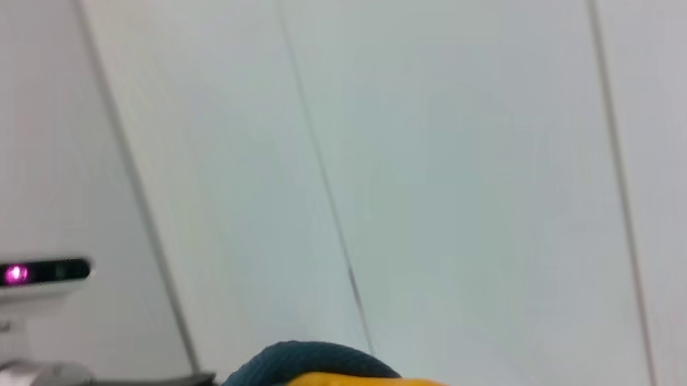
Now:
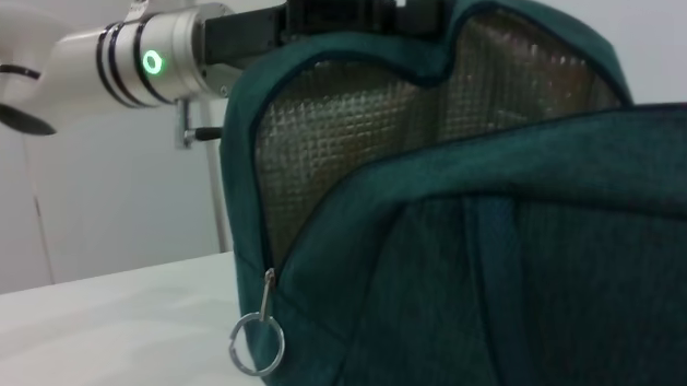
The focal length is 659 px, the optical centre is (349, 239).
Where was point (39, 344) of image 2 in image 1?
out of view
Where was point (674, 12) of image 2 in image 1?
[538, 230]
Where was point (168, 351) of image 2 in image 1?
out of view
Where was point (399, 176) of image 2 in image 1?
out of view
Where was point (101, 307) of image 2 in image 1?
out of view
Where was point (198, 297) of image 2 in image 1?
out of view
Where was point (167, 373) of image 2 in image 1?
out of view
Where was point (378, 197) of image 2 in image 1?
out of view
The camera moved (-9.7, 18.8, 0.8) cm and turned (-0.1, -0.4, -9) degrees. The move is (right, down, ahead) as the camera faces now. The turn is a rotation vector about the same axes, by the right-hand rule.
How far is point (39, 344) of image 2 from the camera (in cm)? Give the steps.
In image 1: out of view, so can't triangulate
Depth by eye ≈ 55.2 cm
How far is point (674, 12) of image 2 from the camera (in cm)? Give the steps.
In image 1: (538, 230)
Lens distortion: small
Without the rotation = (538, 230) rotated by (0.1, 0.4, 9) degrees = (542, 259)
Parallax in y = 259 - 12 = 247 px
Pixels from centre = 259 - 239 = 20 px
Depth = (focal length · move down - pixels from centre · move ahead) / parallax = (659 · 18.8 - 20 · 0.8) / 247 = (12389.2 - 16) / 247 = 12373.2 / 247 = 50.1 cm
